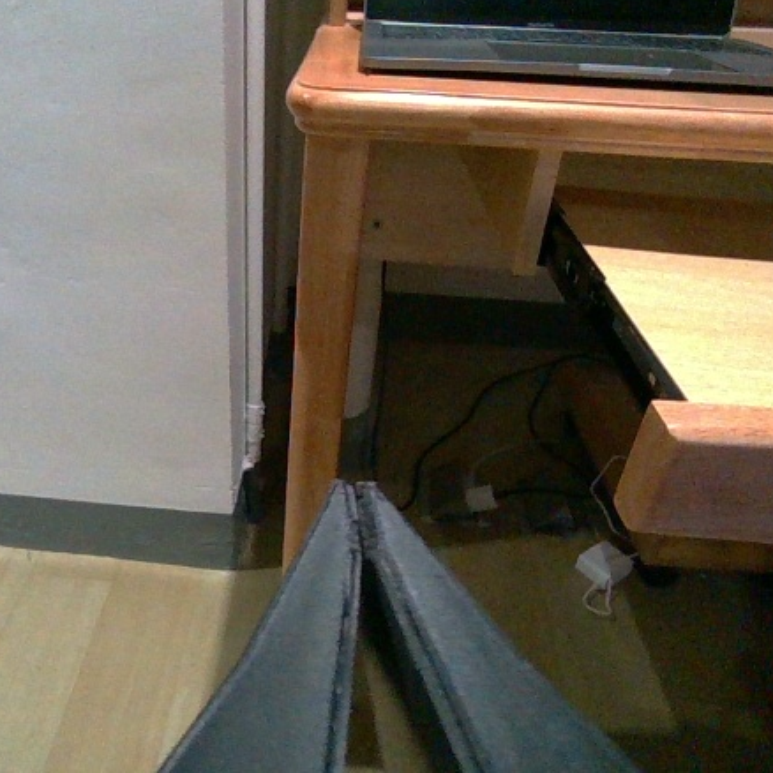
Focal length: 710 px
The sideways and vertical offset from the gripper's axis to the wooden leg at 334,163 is 2.1 cm right and 3.7 cm down.
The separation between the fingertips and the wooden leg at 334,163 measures 33.8 cm.
